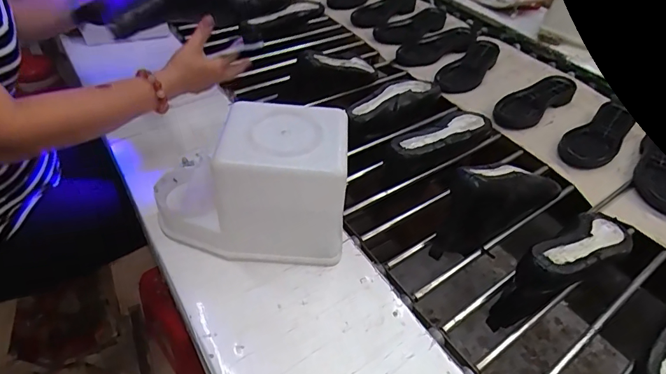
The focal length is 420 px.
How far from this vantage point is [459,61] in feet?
3.539

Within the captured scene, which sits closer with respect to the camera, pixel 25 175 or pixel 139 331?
pixel 25 175

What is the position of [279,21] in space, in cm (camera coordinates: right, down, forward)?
(-14.5, -44.6, 113.5)

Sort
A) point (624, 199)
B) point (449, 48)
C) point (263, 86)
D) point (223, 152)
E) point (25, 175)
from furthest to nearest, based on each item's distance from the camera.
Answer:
1. point (449, 48)
2. point (263, 86)
3. point (624, 199)
4. point (25, 175)
5. point (223, 152)

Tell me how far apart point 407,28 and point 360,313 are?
0.939 m

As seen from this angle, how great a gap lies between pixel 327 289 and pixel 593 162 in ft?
2.037

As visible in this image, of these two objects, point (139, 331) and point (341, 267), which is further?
point (139, 331)

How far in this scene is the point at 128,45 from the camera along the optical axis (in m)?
1.010

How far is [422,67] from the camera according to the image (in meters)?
1.088

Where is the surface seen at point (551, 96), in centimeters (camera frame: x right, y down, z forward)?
(49.7, -20.7, 96.2)

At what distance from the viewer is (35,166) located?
2.085ft

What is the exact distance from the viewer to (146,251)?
4.049 feet

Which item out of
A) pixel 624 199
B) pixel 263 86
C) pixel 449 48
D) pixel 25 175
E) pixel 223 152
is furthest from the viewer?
pixel 449 48

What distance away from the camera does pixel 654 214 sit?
74.0cm

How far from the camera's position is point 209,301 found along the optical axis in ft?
1.673

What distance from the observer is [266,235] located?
1.737ft

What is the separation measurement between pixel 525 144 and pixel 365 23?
24.23 inches

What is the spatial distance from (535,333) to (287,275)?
464 millimetres

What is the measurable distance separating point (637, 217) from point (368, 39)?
0.762 metres

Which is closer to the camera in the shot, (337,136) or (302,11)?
(337,136)

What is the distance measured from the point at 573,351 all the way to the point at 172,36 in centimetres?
104.9

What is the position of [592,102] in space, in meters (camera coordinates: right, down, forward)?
(0.612, -0.199, 0.995)

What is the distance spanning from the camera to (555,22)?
119.3 centimetres
